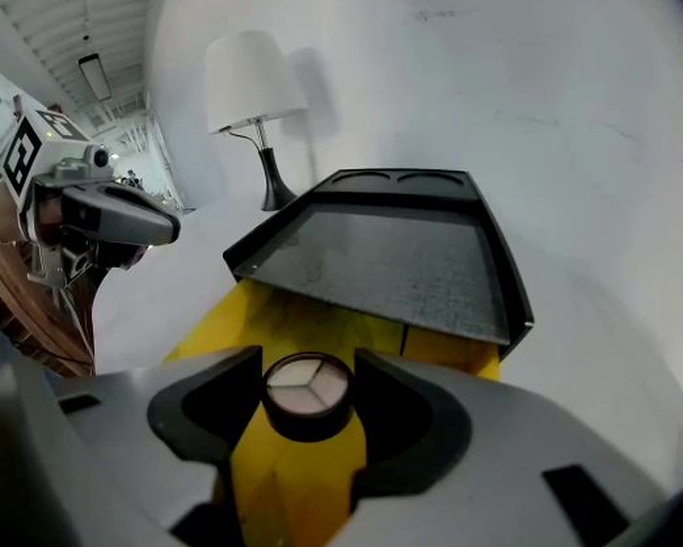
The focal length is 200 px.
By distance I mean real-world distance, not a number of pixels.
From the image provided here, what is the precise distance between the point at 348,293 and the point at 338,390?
5.7cm

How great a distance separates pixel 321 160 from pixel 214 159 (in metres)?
0.872

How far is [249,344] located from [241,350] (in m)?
0.090

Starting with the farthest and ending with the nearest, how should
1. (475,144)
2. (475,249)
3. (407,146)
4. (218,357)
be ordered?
(407,146) > (475,144) > (475,249) > (218,357)

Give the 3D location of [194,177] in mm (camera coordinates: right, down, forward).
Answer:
(-1314, -854, 1346)

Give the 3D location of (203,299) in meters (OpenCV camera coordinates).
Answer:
(-0.179, 0.039, 0.221)

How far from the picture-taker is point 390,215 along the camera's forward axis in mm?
198

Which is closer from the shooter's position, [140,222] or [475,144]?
[140,222]

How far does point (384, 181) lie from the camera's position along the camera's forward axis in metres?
0.245

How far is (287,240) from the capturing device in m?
0.185

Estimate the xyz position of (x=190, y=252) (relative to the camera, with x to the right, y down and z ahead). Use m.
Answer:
(-0.298, -0.036, 0.321)

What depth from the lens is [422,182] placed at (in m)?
0.226

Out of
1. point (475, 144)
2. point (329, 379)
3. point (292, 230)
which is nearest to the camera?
point (329, 379)

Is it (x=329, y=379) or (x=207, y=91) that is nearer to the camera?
(x=329, y=379)

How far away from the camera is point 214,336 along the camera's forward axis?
0.143m

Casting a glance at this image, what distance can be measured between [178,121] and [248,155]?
1182mm

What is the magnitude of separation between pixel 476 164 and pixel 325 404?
0.352 metres

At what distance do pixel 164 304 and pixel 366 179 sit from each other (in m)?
0.346

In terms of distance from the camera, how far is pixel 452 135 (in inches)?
9.64

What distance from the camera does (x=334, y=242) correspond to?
17.4cm

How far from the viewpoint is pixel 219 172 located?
90.3cm

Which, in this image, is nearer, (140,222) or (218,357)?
(218,357)

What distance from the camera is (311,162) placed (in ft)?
1.507
